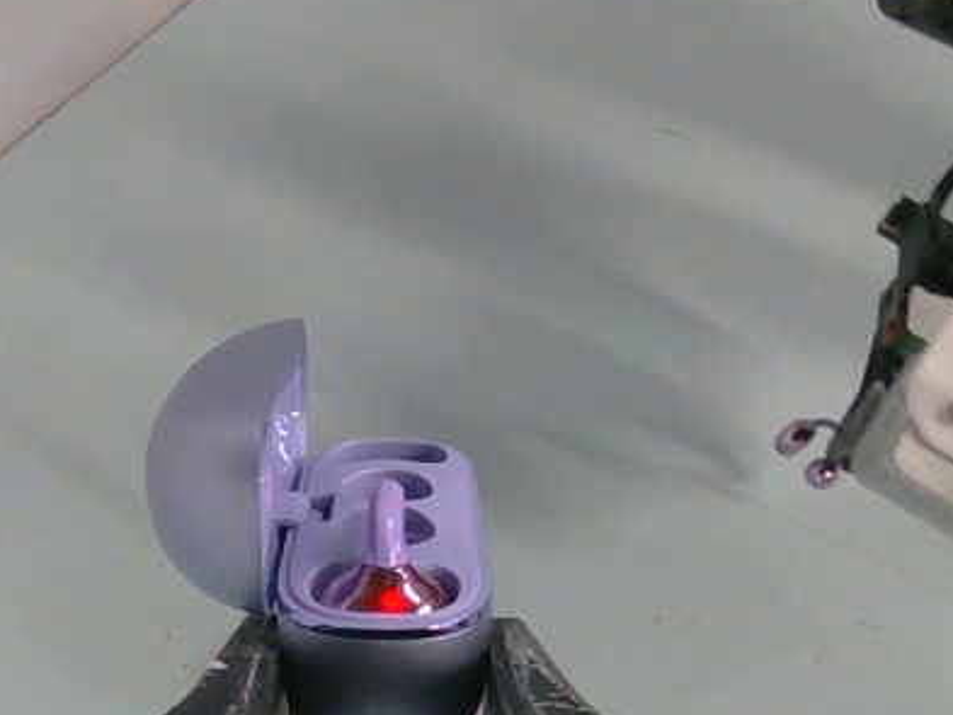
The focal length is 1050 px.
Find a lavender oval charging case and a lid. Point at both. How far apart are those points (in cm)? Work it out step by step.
Lavender oval charging case: at (275, 519), depth: about 13.0 cm
Lid: at (224, 454), depth: about 12.6 cm
Offset across the image: about 1.0 cm
Depth offset = 13.0 - 12.6 = 0.4 cm
Straight-line distance = sqrt(offset across the image^2 + depth offset^2) = sqrt(1.0^2 + 0.4^2) = 1.1 cm
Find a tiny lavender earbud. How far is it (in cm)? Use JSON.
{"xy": [381, 587], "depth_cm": 12.6}
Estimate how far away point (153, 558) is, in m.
0.459
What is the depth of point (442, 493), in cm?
14.3
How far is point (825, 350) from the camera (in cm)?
48.9
